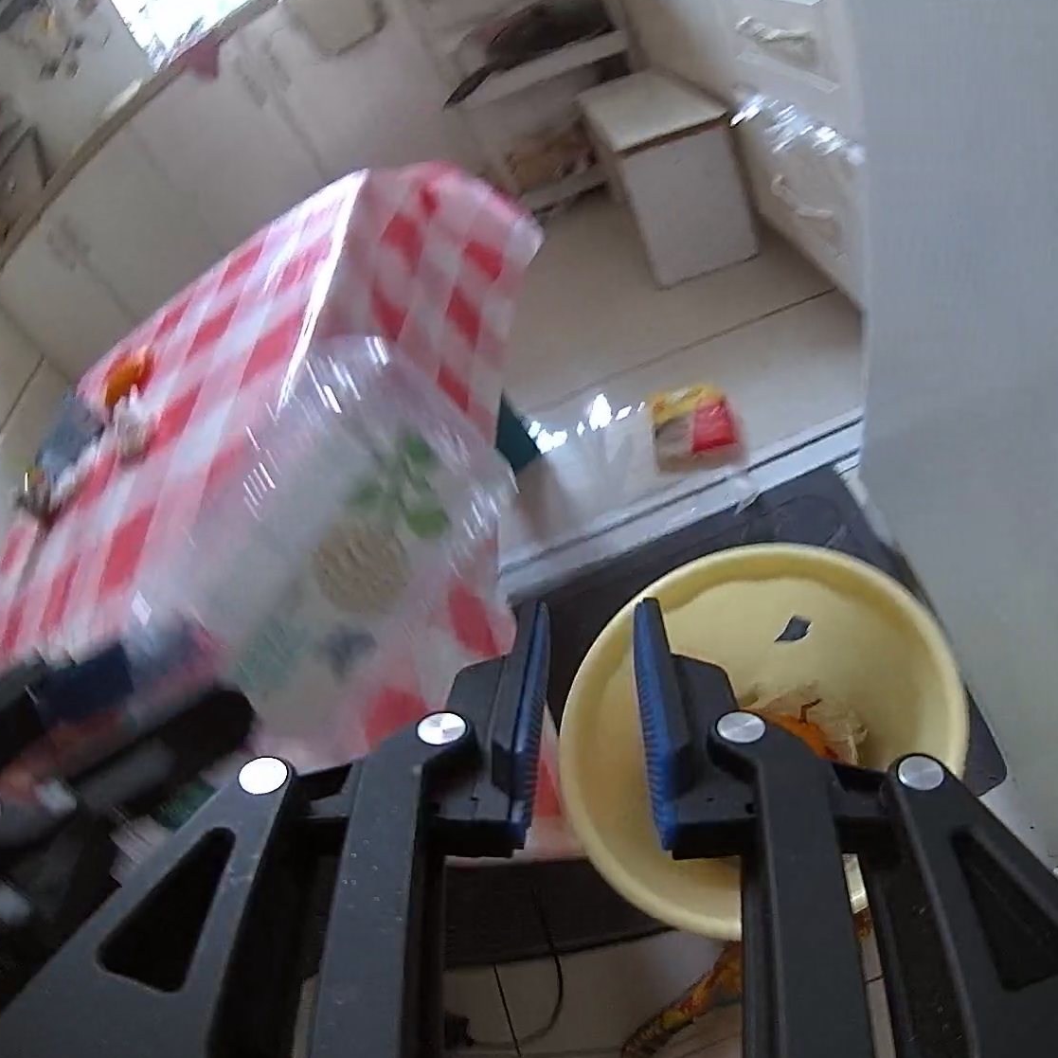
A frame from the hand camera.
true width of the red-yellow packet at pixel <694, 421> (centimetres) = 10.4
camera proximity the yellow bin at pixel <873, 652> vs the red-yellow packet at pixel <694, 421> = yellow bin
